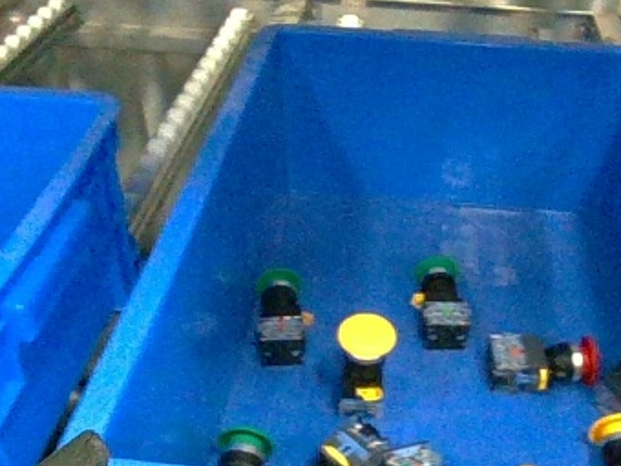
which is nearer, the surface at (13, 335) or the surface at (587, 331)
the surface at (13, 335)
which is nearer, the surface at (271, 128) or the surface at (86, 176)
the surface at (86, 176)
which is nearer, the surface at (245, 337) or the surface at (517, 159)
the surface at (245, 337)
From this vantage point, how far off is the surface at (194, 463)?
approx. 44.6 centimeters
